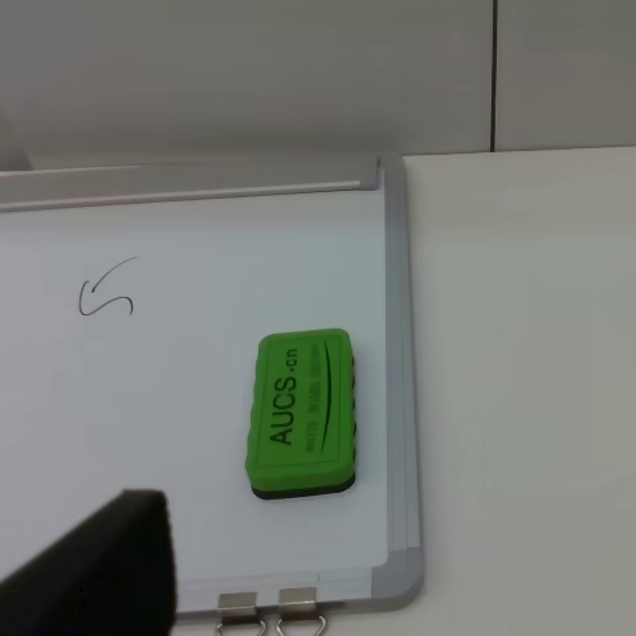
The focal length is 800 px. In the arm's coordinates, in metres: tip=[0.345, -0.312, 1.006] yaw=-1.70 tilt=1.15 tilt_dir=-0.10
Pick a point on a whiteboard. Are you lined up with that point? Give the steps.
Whiteboard: pixel (131, 423)
Where the gripper would land if lowered vertically: below the image
Error right in the image ≈ -0.187 m
Error up in the image ≈ 0.231 m
Image right, in the arm's axes = (cos(yaw), sin(yaw)) = (cos(-1.70), sin(-1.70)) = (-0.129, -0.992)
Image up, in the arm's axes = (-sin(yaw), cos(yaw)) = (0.992, -0.129)
Move = error right × image right + error up × image up = -0.187 × (-0.129, -0.992) + 0.231 × (0.992, -0.129) = (0.253, 0.156) m
Target = tip + move = (0.345, -0.312) + (0.253, 0.156) = (0.598, -0.156) m
Distance to move = √(0.253² + 0.156²) = 0.297 m
Lined up (within 0.02 m)? 0.297 ≥ 0.02, so no
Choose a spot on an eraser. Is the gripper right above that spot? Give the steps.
Eraser: pixel (301, 412)
Where the gripper would land if lowered vertically: below the image
Error right in the image ≈ -0.081 m
Error up in the image ≈ 0.213 m
Image right, in the arm's axes = (cos(yaw), sin(yaw)) = (cos(-1.70), sin(-1.70)) = (-0.129, -0.992)
Image up, in the arm's axes = (-sin(yaw), cos(yaw)) = (0.992, -0.129)
Move = error right × image right + error up × image up = -0.081 × (-0.129, -0.992) + 0.213 × (0.992, -0.129) = (0.222, 0.053) m
Target = tip + move = (0.345, -0.312) + (0.222, 0.053) = (0.567, -0.259) m
Distance to move = √(0.222² + 0.053²) = 0.228 m
Lined up (within 0.02 m)? 0.228 ≥ 0.02, so no
